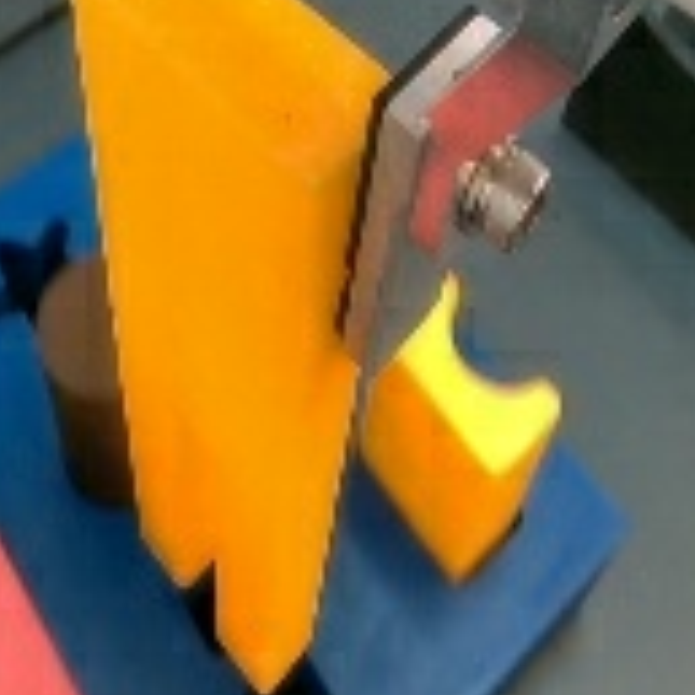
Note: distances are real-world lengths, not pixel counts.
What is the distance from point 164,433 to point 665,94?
0.29 meters

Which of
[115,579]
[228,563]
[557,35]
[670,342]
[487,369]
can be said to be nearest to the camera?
[557,35]

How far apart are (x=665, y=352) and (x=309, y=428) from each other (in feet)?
0.91

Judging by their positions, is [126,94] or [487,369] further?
[487,369]

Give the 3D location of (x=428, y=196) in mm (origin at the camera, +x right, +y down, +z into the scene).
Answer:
(10, -15, 114)

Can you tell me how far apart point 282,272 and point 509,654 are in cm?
17.3

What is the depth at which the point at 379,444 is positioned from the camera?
0.28 meters

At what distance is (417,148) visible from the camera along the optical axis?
0.11 meters

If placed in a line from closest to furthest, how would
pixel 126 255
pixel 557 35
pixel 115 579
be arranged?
1. pixel 557 35
2. pixel 126 255
3. pixel 115 579

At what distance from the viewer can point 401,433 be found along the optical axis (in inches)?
10.49

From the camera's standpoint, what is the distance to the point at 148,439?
19.8 cm

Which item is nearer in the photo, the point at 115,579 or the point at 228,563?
the point at 228,563

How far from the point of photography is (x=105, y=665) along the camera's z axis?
25.1 cm

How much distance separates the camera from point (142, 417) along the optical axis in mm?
194

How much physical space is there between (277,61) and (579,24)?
0.137 feet

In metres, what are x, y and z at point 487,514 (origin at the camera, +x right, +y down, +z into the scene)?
(0.039, 0.036, 0.253)

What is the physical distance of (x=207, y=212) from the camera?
0.13 meters

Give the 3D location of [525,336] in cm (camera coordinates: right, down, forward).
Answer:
(7.6, -0.3, 38.8)

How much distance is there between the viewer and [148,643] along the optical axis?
0.838 feet

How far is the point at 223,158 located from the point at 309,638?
0.14m

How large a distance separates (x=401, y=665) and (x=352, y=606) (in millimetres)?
20

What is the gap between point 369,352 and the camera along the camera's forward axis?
133 mm

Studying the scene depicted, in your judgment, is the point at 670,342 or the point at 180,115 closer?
the point at 180,115
